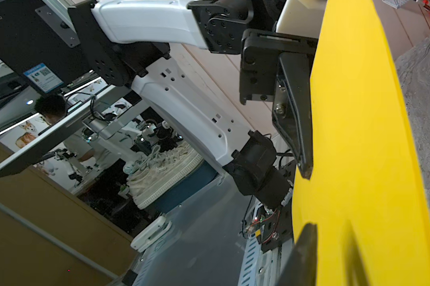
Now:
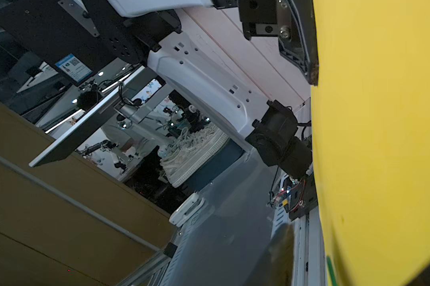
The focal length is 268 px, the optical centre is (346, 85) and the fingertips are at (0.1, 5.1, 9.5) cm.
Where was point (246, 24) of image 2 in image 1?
[243, 94]
